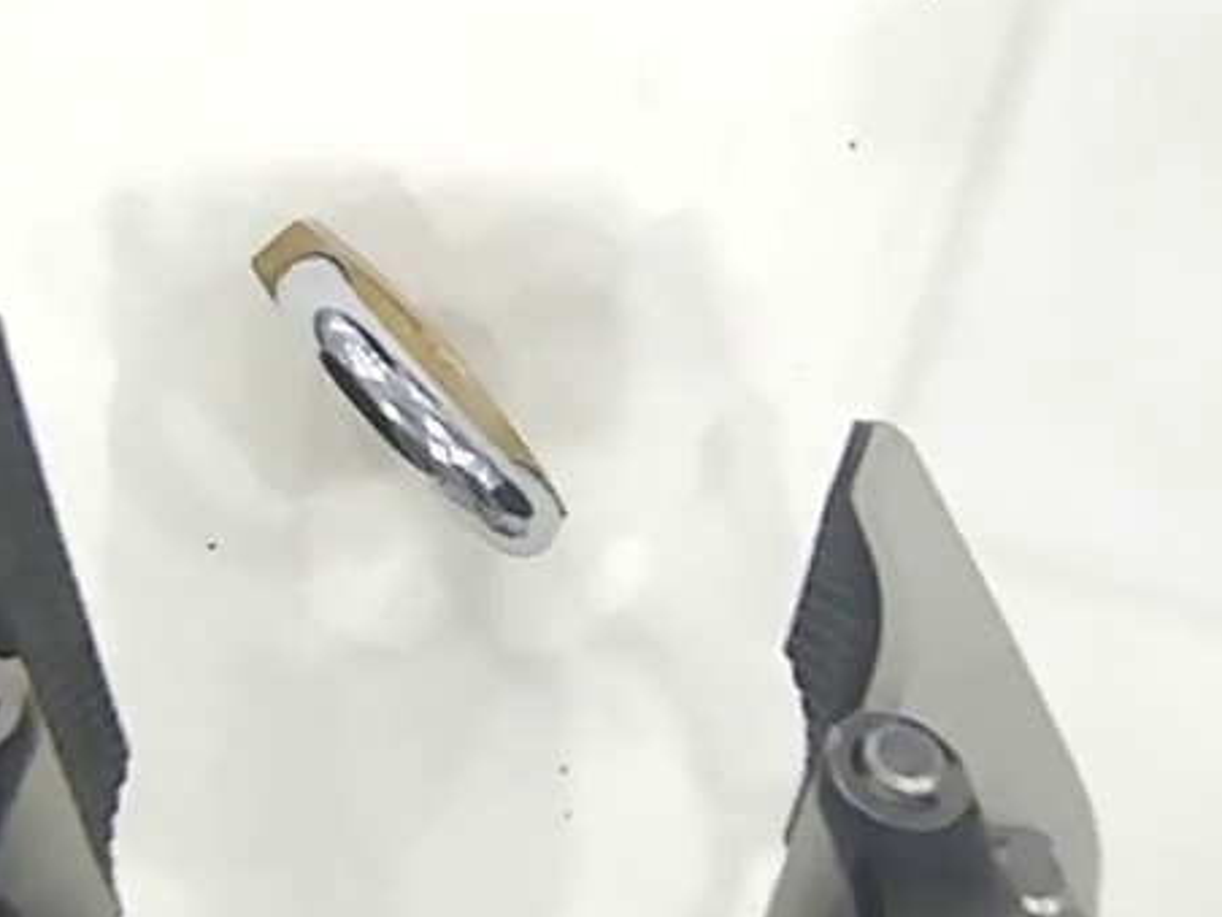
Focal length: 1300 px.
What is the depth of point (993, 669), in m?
0.103
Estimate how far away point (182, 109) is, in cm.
16.7
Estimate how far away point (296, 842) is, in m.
0.187
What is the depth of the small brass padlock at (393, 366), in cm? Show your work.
Physical size ~ 4.7 cm
Endpoints: (276, 236), (551, 542)
Size in the image = sqrt((551 - 276)**2 + (542 - 236)**2) = 411 px
Distance from the camera = focal length * physical size / size in the image = 1300 * 4.7 / 411 = 14.9 cm
